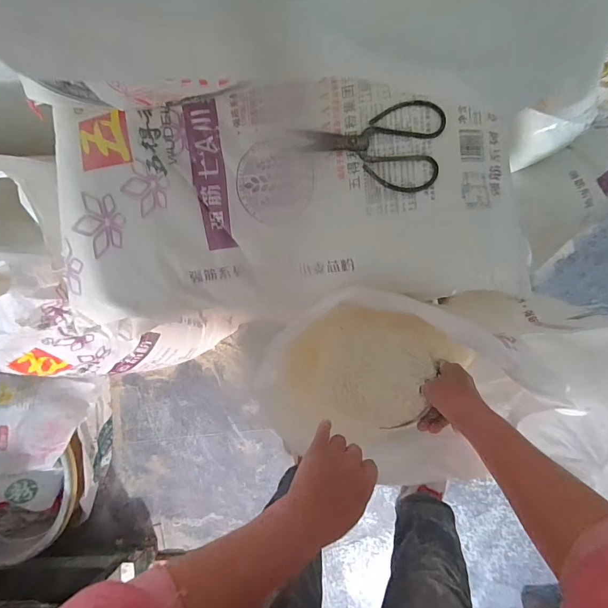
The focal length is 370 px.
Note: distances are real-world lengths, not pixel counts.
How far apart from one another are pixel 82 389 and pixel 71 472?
9.22 inches

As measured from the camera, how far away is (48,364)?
711 mm

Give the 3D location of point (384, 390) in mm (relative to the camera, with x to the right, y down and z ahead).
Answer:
(113, 121, 511)

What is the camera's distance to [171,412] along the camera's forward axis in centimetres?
120.0

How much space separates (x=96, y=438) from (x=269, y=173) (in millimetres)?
1067

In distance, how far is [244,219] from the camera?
53.0 centimetres

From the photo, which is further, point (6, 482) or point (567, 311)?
point (6, 482)

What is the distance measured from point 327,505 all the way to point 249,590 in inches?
3.93

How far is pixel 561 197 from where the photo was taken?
723mm

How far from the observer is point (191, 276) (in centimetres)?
53.5

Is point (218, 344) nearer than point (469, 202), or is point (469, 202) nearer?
point (469, 202)

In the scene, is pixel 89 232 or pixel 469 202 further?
pixel 89 232

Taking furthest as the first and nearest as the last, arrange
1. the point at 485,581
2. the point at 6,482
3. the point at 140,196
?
the point at 485,581 > the point at 6,482 > the point at 140,196

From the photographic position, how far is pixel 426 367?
506 mm

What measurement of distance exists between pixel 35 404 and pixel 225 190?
2.968 feet

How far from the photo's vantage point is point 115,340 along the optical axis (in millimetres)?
769

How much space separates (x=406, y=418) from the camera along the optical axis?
50.1 cm

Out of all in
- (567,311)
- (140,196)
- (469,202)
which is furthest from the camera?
(567,311)

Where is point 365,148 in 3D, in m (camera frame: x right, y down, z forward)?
(0.078, -0.197, 0.470)

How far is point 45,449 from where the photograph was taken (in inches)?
38.84

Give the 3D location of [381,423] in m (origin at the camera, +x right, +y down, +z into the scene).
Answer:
(0.107, 0.165, 0.503)

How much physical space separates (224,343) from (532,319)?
87.2 cm

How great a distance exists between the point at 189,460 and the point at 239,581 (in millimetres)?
974
